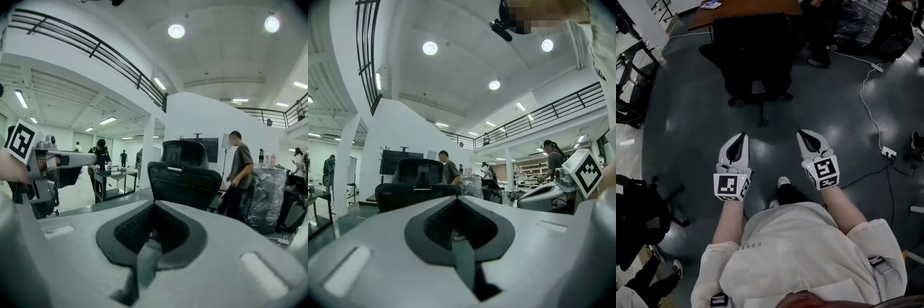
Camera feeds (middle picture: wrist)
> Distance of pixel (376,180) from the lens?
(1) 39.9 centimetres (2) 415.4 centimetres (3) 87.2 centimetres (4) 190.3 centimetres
4
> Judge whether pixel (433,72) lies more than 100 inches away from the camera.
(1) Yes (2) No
1
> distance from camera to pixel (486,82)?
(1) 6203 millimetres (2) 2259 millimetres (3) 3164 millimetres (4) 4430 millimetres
4
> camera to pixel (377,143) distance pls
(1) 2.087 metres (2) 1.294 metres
1
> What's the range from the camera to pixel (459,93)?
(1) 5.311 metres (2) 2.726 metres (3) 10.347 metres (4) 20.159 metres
1
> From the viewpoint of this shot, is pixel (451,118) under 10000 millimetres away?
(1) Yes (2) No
1
